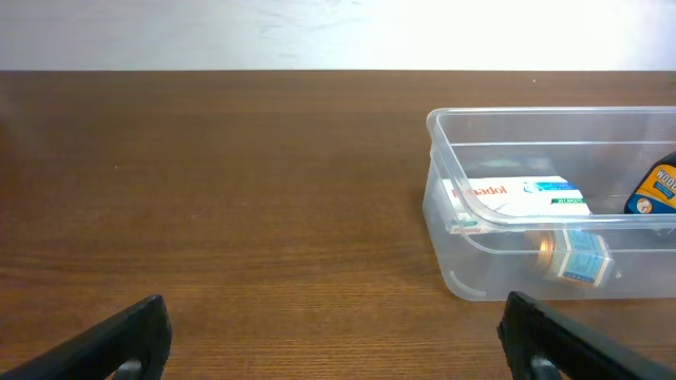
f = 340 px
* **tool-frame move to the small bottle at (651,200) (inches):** right: 10.5, down: 2.5, forward: 7.4
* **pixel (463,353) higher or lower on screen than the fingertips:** lower
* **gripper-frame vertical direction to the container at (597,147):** down
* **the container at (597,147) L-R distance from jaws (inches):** right: 9.3
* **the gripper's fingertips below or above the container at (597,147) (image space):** below
